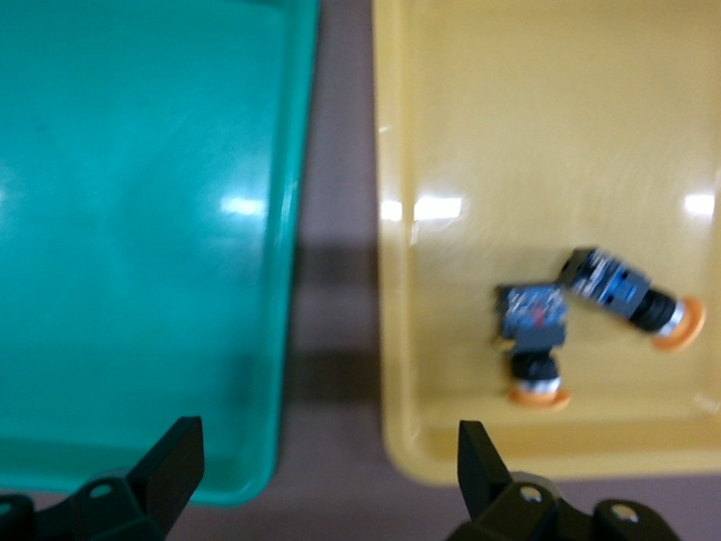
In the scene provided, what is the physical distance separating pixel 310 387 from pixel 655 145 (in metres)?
0.28

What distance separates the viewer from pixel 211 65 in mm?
270

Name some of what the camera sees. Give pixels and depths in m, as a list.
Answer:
- yellow tray (541, 135): 0.280 m
- green tray (135, 225): 0.277 m

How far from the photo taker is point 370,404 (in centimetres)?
29.4

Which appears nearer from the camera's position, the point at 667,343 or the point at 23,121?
the point at 23,121

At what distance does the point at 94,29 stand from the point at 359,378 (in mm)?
275

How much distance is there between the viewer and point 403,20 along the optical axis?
0.27m

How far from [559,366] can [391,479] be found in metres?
0.14

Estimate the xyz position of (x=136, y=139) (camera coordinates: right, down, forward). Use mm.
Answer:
(-143, -84, 272)

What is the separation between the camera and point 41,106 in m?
0.27

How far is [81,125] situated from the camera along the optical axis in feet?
0.89

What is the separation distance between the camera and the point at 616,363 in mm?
297

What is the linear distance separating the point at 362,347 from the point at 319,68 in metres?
0.18

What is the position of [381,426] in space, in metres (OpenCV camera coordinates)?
(0.012, 0.105, 0.296)

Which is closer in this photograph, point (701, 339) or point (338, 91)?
point (338, 91)

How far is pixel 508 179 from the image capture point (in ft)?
0.93

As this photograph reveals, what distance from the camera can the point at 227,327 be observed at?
0.933ft
